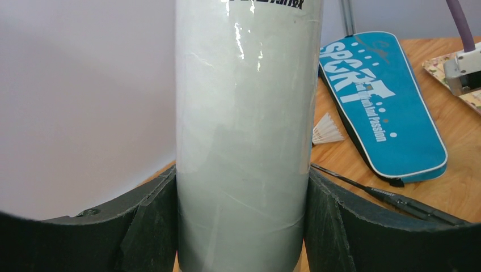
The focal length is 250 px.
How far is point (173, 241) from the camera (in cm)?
11.5
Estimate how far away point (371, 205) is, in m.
0.087
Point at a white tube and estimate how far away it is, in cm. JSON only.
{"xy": [248, 48], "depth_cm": 8.0}
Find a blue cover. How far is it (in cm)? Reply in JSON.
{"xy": [371, 82], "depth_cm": 58.1}
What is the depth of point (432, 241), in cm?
4.6
